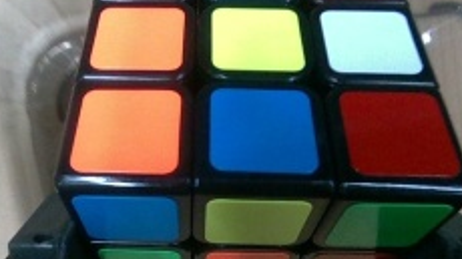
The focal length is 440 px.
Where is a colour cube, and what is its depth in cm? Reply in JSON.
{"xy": [264, 163], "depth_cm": 6.2}
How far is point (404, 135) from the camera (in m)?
0.064
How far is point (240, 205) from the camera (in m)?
0.064
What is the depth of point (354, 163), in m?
0.062
